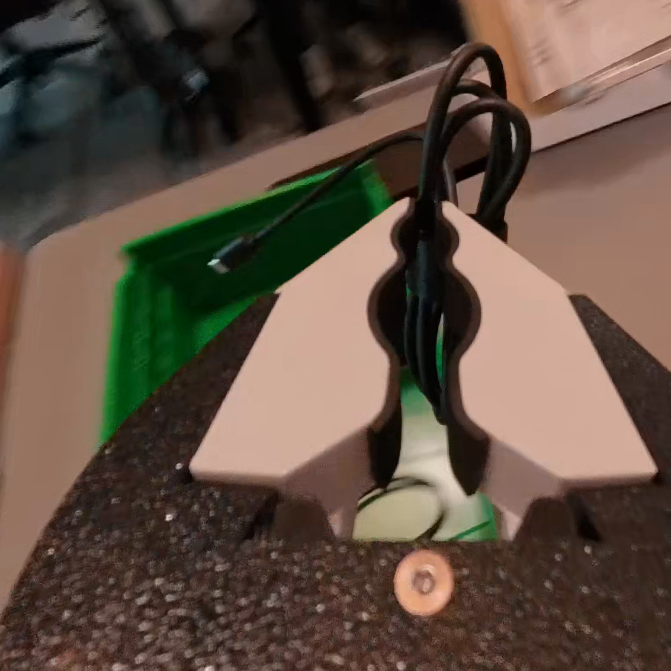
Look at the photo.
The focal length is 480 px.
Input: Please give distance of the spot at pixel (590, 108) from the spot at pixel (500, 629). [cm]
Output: 58.2 cm
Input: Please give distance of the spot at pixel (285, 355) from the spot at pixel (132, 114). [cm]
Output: 239.9 cm
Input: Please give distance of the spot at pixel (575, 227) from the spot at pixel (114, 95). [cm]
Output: 239.7 cm
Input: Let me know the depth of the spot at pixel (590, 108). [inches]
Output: 18.5 in
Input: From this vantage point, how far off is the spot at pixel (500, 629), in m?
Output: 0.050 m
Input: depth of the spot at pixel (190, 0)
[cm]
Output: 250.7 cm
